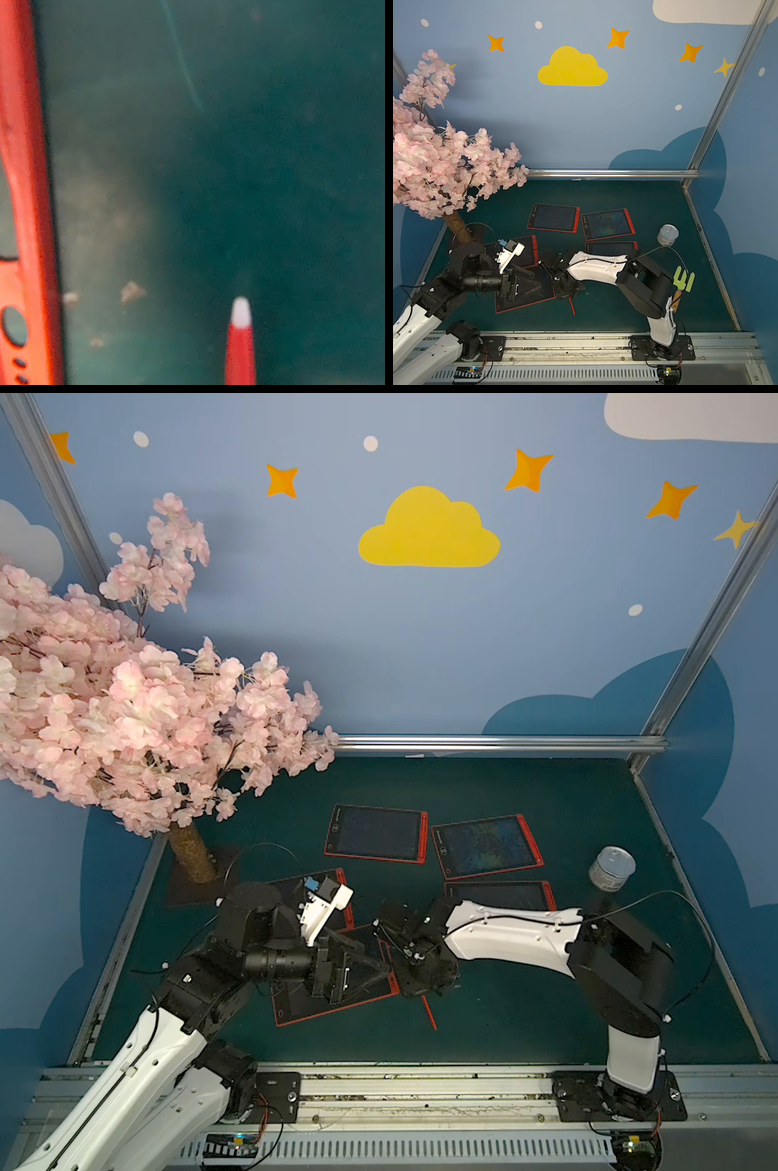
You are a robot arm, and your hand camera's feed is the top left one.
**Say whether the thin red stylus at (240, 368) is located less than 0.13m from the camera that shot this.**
yes

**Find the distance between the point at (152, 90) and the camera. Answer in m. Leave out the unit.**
0.069

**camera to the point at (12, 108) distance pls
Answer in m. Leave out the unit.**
0.070

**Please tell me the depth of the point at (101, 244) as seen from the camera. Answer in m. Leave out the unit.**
0.080

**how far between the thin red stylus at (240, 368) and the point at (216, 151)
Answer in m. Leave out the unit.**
0.037

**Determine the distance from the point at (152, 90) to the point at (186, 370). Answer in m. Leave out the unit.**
0.049

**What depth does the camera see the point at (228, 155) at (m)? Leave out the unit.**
0.071

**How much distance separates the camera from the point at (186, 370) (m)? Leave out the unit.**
0.087

